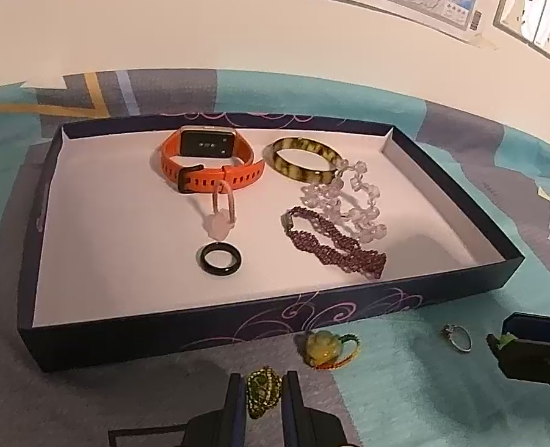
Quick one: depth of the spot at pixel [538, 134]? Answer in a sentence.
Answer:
The camera is separated from the spot at pixel [538, 134] by 52.9cm.
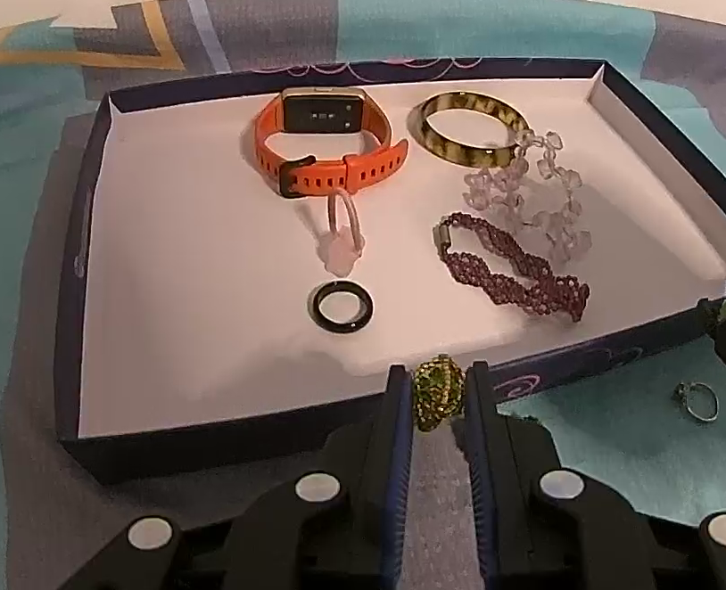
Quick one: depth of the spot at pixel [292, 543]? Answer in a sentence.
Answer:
The camera is separated from the spot at pixel [292, 543] by 7.2cm.
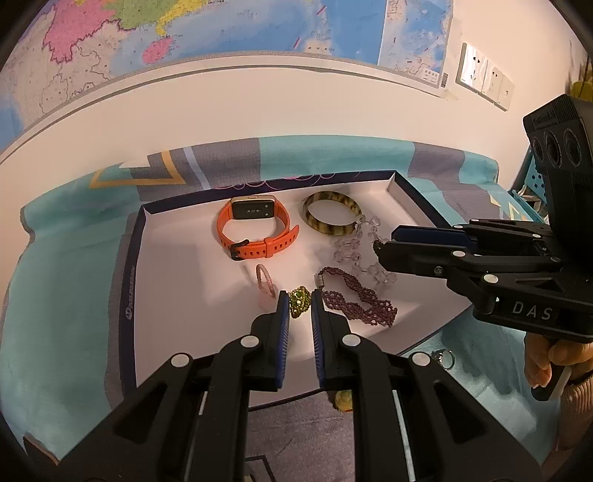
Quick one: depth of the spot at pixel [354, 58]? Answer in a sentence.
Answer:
The camera is separated from the spot at pixel [354, 58] by 21.8cm.
